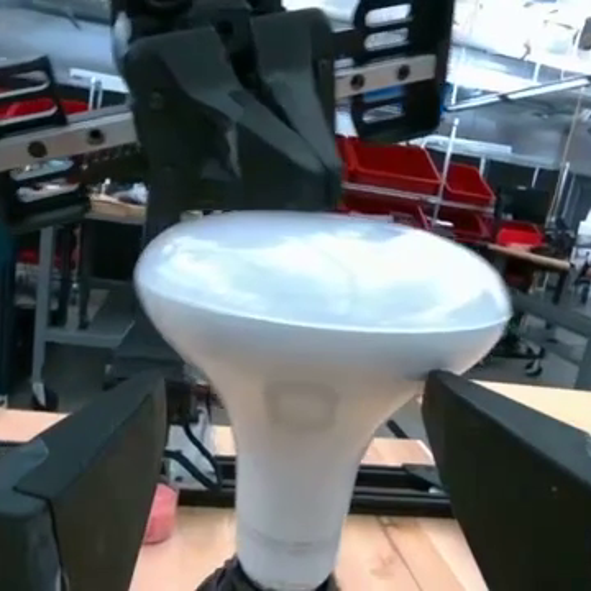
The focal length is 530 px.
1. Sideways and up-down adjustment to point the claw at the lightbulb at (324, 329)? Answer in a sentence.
Adjust 0.5 centimeters right and 1.2 centimeters up.
